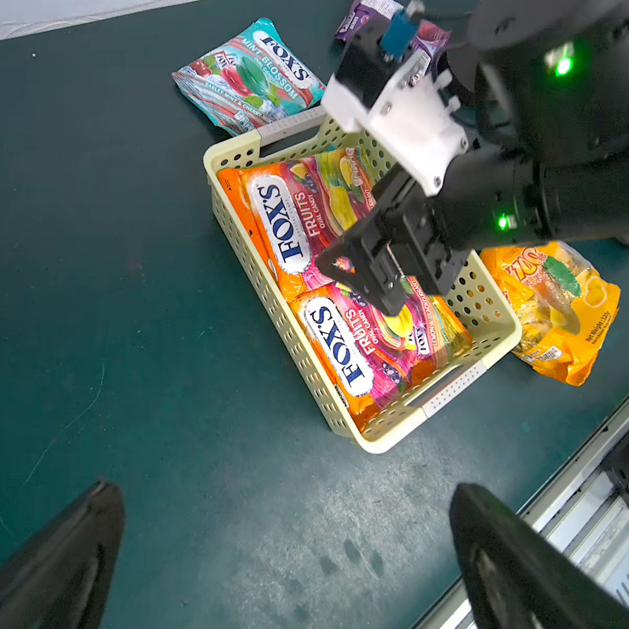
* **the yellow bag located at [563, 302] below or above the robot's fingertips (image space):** Above.
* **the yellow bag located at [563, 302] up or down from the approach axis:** Down.
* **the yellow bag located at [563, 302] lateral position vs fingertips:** Right 32 cm.
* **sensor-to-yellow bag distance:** 40 cm.
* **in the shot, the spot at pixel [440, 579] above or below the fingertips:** Below.
